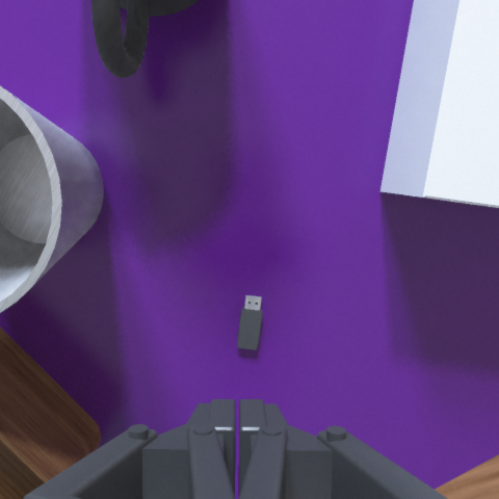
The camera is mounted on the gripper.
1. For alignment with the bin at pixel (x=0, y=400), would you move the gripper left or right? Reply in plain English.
Looks like left.
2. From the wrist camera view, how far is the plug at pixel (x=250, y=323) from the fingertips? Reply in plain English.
Close to 4.8 in.
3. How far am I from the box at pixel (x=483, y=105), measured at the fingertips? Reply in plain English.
I estimate 5.7 in.
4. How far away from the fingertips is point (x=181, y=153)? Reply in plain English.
6.1 in away.
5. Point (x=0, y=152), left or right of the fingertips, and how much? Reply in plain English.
4.6 in to the left, roughly.
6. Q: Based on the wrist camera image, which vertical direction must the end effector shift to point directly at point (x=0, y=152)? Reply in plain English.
Up in the wrist-cam view.
